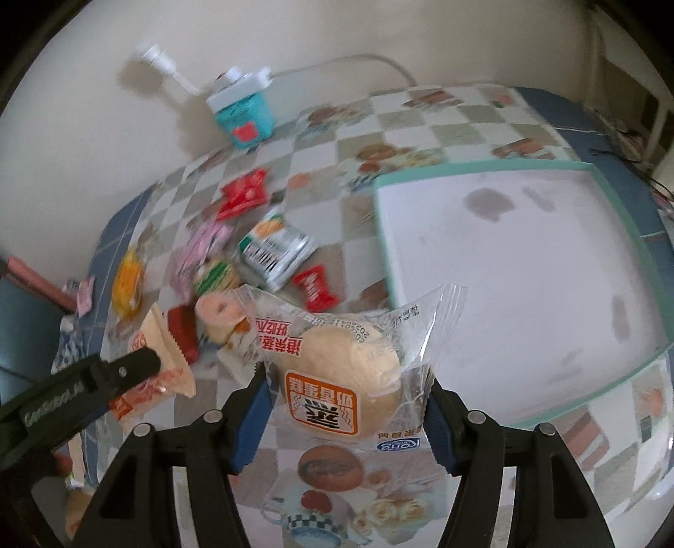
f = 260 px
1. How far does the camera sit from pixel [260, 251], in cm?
Estimated at 23.1 centimetres.
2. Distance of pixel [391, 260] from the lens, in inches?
Somewhere near 7.7 inches.
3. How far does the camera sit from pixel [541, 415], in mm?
Looks like 135 millimetres.
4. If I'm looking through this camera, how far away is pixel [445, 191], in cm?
23.2 centimetres.
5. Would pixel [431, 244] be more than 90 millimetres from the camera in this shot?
yep
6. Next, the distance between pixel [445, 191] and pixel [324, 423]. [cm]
approx 23.7 centimetres
